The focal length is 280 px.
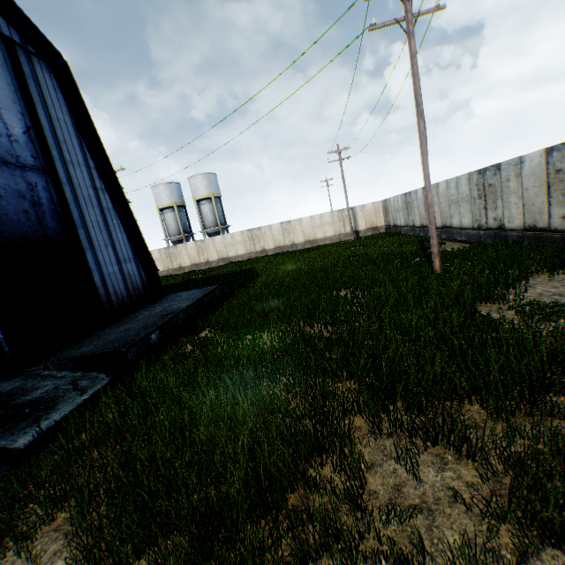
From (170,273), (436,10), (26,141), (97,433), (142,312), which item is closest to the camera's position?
(97,433)

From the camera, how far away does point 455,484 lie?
2979 mm

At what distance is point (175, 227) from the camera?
4150cm

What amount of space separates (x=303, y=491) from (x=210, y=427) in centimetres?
153

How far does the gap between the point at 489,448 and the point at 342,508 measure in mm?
1734

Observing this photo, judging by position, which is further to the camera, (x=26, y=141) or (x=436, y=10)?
(x=26, y=141)

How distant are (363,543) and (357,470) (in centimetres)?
61

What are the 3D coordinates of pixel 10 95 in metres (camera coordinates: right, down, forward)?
(-9.15, -6.27, 9.49)

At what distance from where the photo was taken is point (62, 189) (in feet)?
34.9

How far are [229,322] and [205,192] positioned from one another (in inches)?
1352

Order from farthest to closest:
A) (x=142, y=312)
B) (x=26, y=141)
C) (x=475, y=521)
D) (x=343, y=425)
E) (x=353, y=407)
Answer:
(x=142, y=312)
(x=26, y=141)
(x=353, y=407)
(x=343, y=425)
(x=475, y=521)

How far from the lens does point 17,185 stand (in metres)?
9.16

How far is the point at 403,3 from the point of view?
869cm

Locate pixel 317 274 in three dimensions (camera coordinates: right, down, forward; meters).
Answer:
(1.81, -0.43, 14.63)

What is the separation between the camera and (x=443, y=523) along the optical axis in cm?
265

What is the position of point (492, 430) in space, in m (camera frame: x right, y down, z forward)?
(2.39, 1.69, 3.23)

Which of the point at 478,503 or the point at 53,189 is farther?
the point at 53,189

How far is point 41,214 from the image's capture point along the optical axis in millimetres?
9828

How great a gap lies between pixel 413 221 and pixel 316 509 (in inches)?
964

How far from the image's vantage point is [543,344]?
428 centimetres

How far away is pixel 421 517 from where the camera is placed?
273cm

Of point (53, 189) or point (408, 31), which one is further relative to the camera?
point (53, 189)

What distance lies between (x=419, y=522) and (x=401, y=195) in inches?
1042
